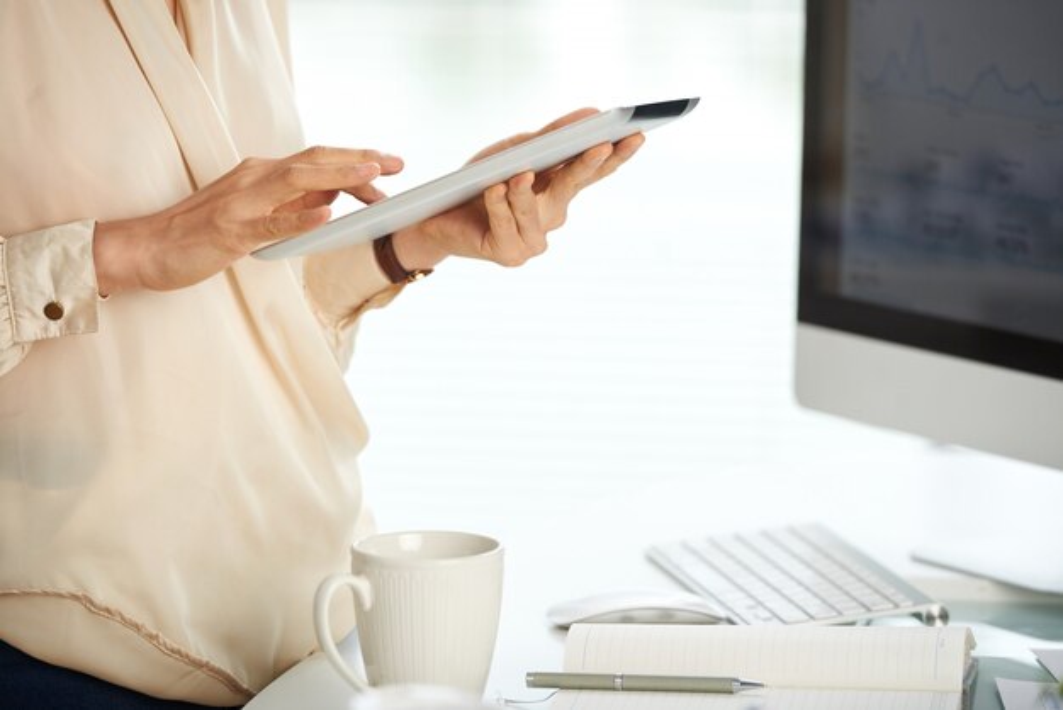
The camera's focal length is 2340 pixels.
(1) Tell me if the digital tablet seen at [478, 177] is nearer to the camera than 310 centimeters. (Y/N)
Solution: Y
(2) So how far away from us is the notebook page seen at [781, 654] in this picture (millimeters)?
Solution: 1305 millimeters
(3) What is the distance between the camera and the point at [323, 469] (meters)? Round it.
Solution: 1.49 meters
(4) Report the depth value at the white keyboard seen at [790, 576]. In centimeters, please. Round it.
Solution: 151 centimeters
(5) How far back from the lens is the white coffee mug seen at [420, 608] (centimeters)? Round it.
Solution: 123 centimeters
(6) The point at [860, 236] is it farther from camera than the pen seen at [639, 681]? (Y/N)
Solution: Y
